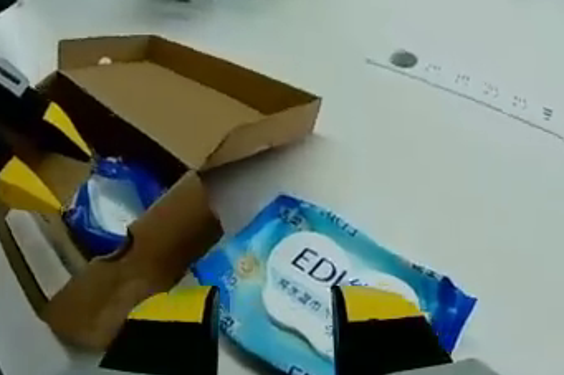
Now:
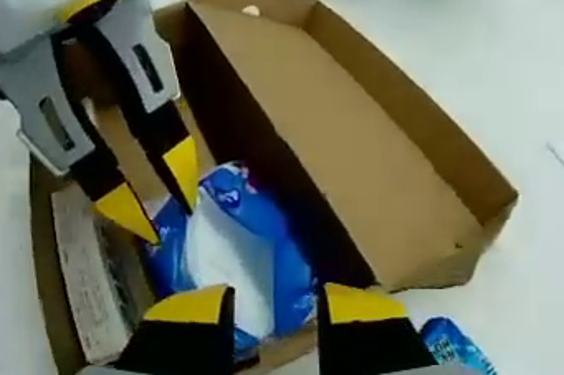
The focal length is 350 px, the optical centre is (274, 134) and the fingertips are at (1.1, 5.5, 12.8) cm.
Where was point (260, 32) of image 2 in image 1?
[115, 73]
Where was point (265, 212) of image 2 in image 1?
[133, 172]
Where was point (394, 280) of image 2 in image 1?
[201, 163]
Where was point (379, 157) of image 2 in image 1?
[205, 116]
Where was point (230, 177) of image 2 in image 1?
[111, 164]
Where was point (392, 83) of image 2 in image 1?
[216, 70]
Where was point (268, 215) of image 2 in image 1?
[135, 173]
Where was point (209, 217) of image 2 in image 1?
[103, 189]
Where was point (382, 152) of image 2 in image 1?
[209, 113]
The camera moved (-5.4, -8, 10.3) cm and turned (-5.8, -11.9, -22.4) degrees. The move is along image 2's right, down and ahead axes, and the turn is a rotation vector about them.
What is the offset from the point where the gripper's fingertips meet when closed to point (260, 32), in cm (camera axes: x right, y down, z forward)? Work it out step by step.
Same point in image 1: (115, 73)
Lens distortion: too large to triangulate
Estimated depth ≈ 32.3 cm
Right of the camera ≈ -1.4 cm
Down from the camera ≈ -9.7 cm
From the fingertips = (right, down, depth) - fingertips = (-1.4, -9.7, 32.3) - (1.1, 5.5, 12.8) = (-2.5, -15.2, 19.5) cm
Would closing now pinch that exact spot? no
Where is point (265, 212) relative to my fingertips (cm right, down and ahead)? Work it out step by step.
Same point in image 1: (133, 172)
Lens distortion: small
Corrected for the turn = (133, 172) rotated by (5.8, 11.9, 22.4) degrees = (213, 96)
Shift in y = 96 - 212 = -116 px
Pixels from centre = 96 - 134 = -38 px
Depth = (focal length * move down - pixels from centre * move ahead) / shift = (350 * (-8) - (-38) * 10.3) / (-116) = (-2800 - (-391.4)) / (-116) = -2408.6 / (-116) = 20.8 cm
Right of the camera = (x - centre x) * depth / focal length = (265 - 274) * 20.8 / 350 = -0.5 cm
Down from the camera = (y - centre y) * depth / focal length = (212 - 134) * 20.8 / 350 = 4.6 cm
From the fingertips = (right, down, depth) - fingertips = (-0.5, 4.6, 20.8) - (1.1, 5.5, 12.8) = (-1.6, -0.9, 8.0) cm
Would closing now pinch that exact spot? no
